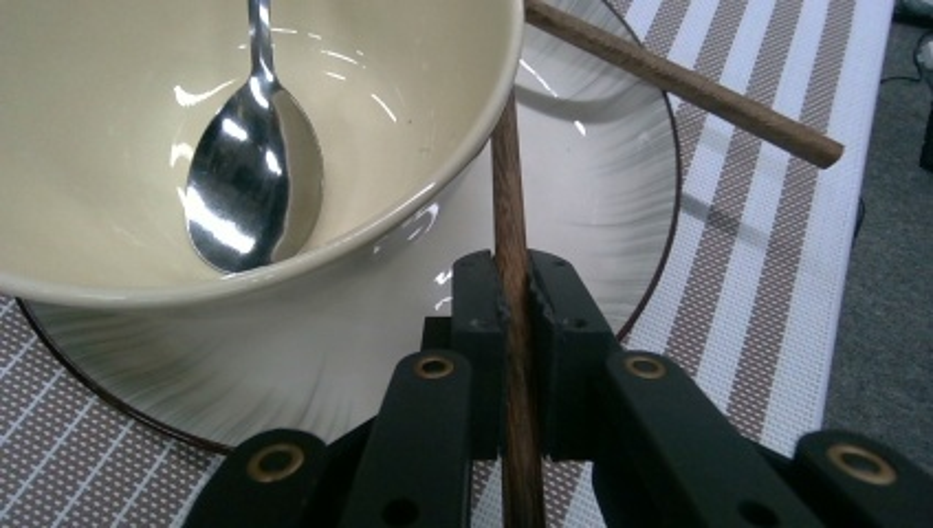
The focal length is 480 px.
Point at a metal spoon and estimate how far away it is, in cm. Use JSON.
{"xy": [251, 188], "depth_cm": 11.4}
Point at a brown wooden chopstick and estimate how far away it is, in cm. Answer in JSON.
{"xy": [507, 188], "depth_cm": 11.7}
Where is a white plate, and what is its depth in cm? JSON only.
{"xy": [599, 207], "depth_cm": 14.8}
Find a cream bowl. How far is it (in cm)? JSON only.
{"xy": [100, 133], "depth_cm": 12.4}
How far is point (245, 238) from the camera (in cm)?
11.4
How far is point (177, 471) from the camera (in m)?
0.124
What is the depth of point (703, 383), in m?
0.145
